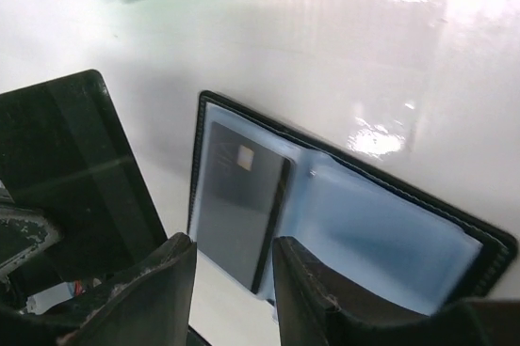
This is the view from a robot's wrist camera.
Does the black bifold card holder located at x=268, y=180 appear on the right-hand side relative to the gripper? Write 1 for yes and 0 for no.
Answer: 1
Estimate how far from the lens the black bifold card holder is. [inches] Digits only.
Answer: 7.1
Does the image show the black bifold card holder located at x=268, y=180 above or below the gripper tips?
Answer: above
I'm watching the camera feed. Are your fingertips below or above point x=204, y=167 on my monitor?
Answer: below
